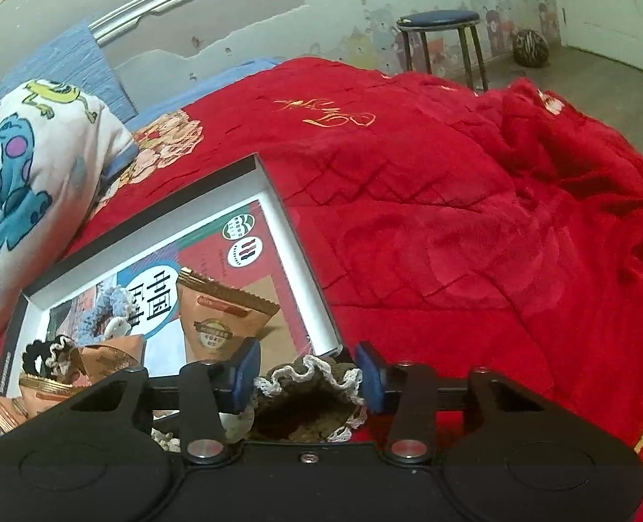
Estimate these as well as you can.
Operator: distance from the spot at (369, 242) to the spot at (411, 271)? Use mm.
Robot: 41 mm.
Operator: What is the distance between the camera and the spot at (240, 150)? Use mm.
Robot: 410 mm.
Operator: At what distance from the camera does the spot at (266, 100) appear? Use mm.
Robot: 526 mm.
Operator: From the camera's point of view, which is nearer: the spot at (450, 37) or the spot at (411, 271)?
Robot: The spot at (411, 271).
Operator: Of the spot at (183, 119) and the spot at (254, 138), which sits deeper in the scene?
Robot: The spot at (183, 119).
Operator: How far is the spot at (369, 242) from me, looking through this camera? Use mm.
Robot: 242 mm.
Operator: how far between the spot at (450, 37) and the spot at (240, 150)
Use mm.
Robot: 1588 mm.
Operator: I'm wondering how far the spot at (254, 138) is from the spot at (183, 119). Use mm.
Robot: 292 mm.
